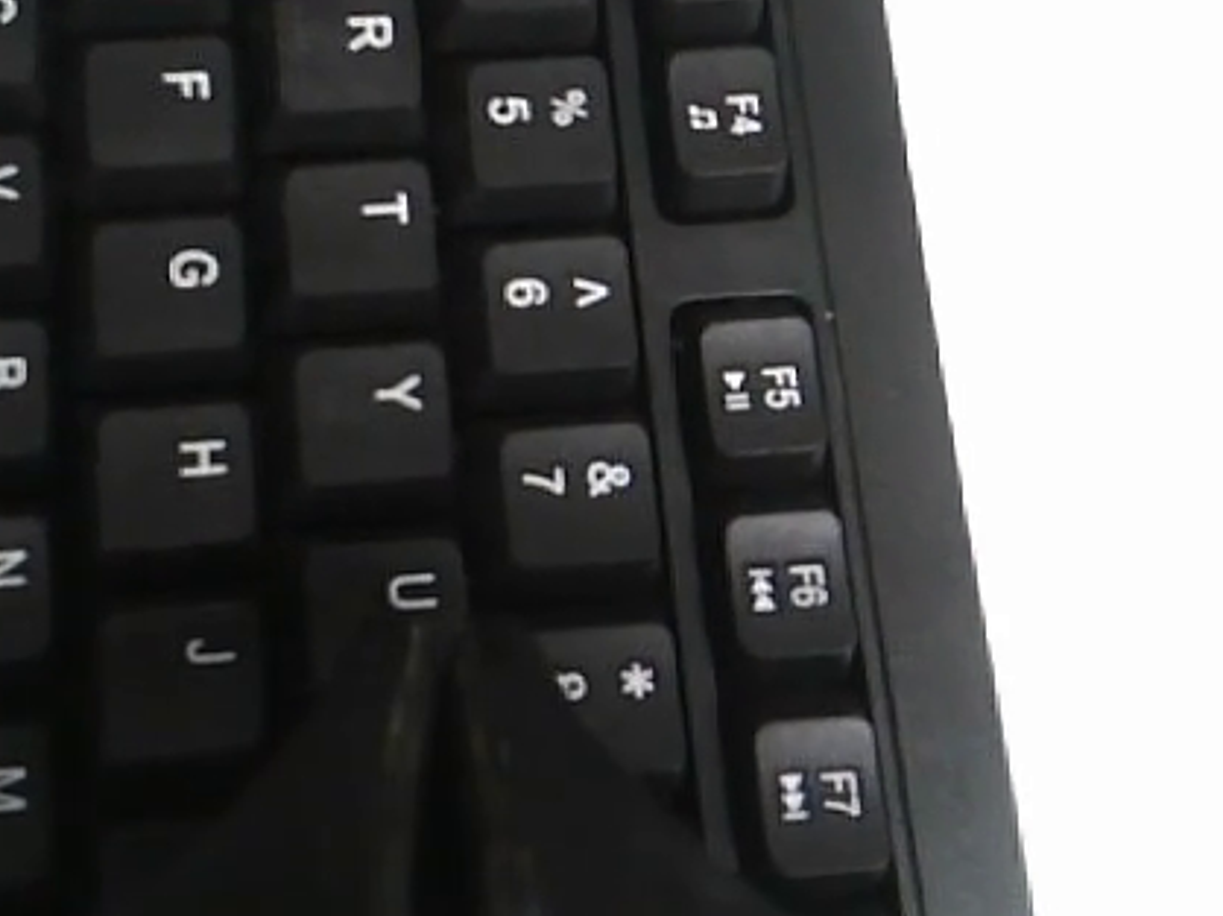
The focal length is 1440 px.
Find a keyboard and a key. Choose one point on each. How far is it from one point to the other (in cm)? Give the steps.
Keyboard: at (136, 218), depth ≈ 14.4 cm
Key: at (349, 57), depth ≈ 14.7 cm
Difference across the image ≈ 2.7 cm
Depth difference = 14.7 - 14.4 = 0.3 cm
Total distance = √(difference across the image² + depth difference²) = √(2.7² + 0.3²) = 2.7 cm
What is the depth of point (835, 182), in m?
0.15
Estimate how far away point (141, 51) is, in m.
0.15
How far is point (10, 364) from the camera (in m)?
0.14
